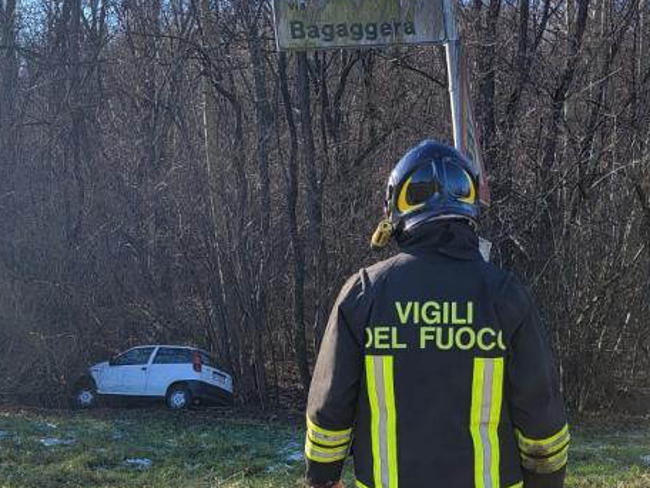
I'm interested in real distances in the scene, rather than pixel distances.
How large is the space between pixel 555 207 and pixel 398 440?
1115cm

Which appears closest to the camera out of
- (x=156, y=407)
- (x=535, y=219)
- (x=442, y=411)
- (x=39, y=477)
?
(x=442, y=411)

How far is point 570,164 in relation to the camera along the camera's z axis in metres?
13.2

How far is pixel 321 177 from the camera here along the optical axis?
51.2ft

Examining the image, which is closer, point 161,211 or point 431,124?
point 431,124

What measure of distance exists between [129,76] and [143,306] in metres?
5.29

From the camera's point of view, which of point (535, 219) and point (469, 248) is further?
point (535, 219)

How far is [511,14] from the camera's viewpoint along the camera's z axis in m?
14.9

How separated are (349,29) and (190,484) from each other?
13.0 ft

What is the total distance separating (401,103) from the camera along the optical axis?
51.3 ft

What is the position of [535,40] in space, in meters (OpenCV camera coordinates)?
(3.15, -3.04, 13.92)

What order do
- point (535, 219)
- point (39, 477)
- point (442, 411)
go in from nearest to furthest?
point (442, 411), point (39, 477), point (535, 219)

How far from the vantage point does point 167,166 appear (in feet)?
59.6

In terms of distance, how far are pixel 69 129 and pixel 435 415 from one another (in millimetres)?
17240

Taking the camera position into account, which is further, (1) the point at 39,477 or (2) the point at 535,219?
(2) the point at 535,219

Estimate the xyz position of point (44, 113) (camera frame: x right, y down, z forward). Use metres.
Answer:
(-5.92, -2.76, 19.32)

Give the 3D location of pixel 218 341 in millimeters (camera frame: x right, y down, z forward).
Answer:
(-2068, 1900, 17829)

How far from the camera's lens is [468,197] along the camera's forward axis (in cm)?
298

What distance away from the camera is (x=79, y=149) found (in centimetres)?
1851

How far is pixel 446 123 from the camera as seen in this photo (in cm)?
1435

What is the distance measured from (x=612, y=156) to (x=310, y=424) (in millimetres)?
11151

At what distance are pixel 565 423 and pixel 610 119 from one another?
10.9 m

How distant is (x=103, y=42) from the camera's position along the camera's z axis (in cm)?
1980
